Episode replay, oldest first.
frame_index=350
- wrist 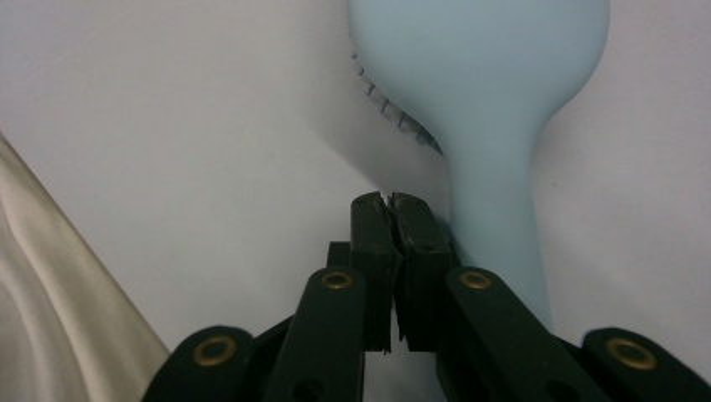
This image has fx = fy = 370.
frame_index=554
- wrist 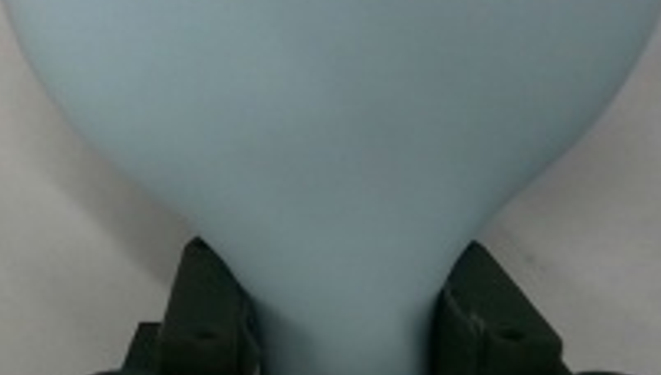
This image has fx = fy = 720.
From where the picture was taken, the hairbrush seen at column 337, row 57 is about 0.065 m away.
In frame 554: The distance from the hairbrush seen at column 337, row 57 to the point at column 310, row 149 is 0.009 m.
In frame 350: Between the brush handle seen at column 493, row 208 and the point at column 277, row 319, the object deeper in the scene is the point at column 277, row 319.
